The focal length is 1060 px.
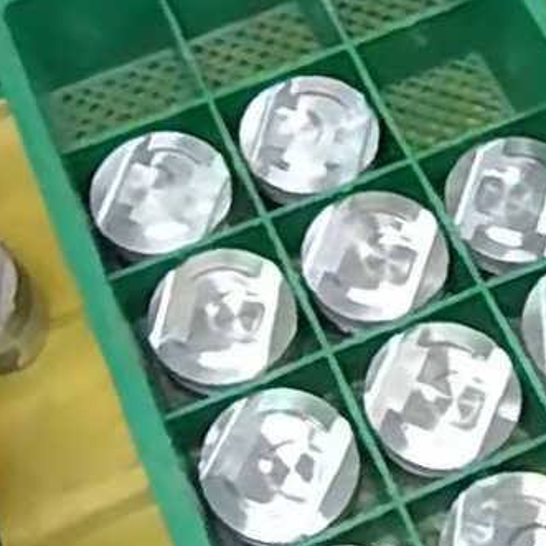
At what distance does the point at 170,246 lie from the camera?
63.9 centimetres

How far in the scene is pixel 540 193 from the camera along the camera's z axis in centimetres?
62.8

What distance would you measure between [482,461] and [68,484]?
9.99 inches

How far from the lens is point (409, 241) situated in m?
0.62

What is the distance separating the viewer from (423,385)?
0.58 m

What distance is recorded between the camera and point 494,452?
562 mm

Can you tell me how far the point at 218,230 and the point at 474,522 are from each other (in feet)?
0.74

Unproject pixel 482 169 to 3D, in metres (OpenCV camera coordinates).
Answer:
(0.126, -0.063, 0.637)

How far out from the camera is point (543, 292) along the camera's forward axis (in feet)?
1.97

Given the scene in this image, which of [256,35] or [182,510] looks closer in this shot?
[182,510]

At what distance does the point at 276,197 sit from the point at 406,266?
90 millimetres

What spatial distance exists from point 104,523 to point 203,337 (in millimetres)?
131

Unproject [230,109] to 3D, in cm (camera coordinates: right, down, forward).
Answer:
(-2.7, -10.2, 67.1)

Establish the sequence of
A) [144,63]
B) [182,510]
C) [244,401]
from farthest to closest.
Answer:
[144,63] > [244,401] > [182,510]

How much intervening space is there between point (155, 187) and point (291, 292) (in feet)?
0.37

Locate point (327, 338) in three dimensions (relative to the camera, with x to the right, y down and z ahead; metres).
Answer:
(0.031, 0.037, 0.595)

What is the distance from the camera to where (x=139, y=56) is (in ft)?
2.48

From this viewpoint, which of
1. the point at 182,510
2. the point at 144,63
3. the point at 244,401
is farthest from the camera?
the point at 144,63

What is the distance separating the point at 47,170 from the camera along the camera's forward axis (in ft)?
2.06

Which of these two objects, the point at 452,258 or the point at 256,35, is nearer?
the point at 452,258

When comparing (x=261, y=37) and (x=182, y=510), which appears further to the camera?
(x=261, y=37)

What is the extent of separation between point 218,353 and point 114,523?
0.12 meters

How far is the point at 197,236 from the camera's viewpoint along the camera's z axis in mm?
639
